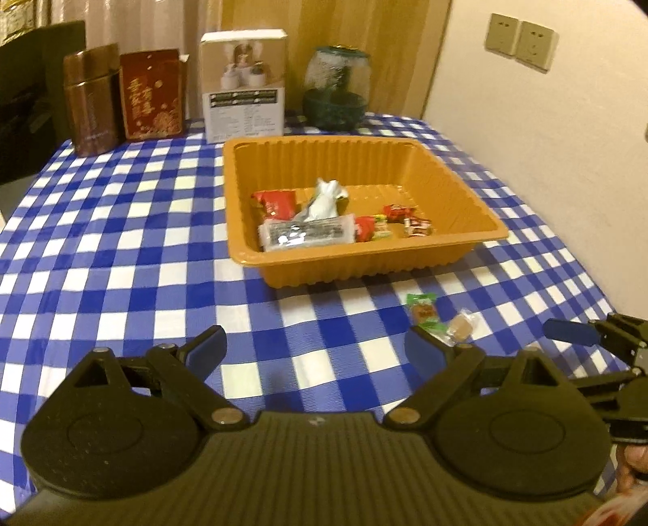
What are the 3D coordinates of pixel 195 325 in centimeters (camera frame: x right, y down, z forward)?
(-10.0, 5.8, 23.0)

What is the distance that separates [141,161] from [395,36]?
0.580 metres

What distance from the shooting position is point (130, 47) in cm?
92.1

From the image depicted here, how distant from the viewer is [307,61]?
52.6cm

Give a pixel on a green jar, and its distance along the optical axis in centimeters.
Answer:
[336,95], 48.8 centimeters

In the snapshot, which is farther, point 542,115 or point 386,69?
point 386,69

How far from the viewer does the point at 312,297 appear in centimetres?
26.6

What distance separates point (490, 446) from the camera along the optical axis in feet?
0.144

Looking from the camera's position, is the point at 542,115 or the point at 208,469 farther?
the point at 542,115

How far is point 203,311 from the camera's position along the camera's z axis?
0.791 ft

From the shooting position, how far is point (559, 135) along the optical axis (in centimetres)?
35.8

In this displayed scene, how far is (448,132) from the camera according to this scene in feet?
2.065

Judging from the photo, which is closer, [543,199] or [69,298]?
[69,298]

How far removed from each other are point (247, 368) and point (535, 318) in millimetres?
305

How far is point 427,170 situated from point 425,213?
59mm

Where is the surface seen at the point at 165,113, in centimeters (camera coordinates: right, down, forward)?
(-25.7, -24.3, 42.8)

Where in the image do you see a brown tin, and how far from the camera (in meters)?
(92,101), 0.345 meters

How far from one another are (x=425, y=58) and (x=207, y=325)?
0.726 meters

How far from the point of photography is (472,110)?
1.777 ft
